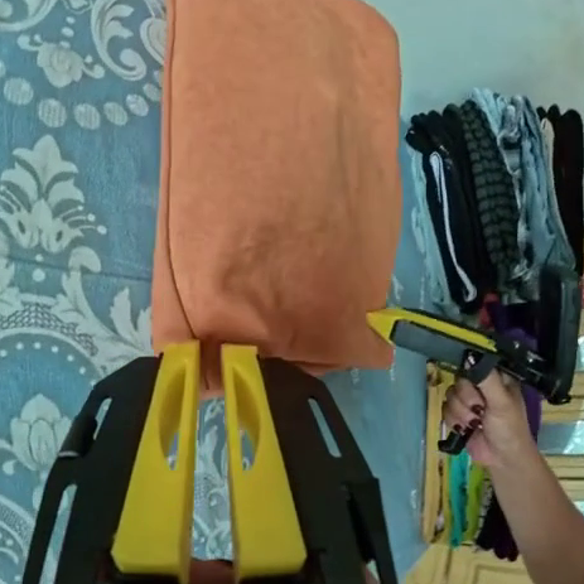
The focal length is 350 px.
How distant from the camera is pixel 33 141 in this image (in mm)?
216

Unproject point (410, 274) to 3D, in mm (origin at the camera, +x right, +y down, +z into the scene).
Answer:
(300, -50, 885)

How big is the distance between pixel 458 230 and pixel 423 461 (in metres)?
0.651

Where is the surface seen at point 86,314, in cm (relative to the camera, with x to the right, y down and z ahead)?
(-15.2, 1.3, 23.2)

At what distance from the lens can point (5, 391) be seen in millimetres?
170

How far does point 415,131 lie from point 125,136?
109.7 centimetres

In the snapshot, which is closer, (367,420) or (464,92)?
(367,420)

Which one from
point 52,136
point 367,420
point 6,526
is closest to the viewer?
point 6,526

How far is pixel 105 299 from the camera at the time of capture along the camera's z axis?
0.812ft

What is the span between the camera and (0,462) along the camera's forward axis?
0.155 m

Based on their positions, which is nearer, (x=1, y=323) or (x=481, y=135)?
(x=1, y=323)

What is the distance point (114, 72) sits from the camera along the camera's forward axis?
0.291m

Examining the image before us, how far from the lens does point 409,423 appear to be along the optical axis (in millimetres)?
740

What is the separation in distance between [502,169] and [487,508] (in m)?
0.904

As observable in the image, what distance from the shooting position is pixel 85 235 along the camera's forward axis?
0.242 meters

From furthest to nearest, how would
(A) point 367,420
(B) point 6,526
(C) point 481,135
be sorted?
(C) point 481,135 → (A) point 367,420 → (B) point 6,526

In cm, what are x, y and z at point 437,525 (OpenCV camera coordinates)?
(42.1, 58.4, 77.6)

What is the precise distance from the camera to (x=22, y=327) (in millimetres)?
190

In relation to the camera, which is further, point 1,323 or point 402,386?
point 402,386

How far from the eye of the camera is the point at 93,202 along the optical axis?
0.833 feet

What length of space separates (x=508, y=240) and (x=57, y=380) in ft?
3.511

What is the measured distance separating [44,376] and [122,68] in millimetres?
310

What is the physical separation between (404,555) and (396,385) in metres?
0.430
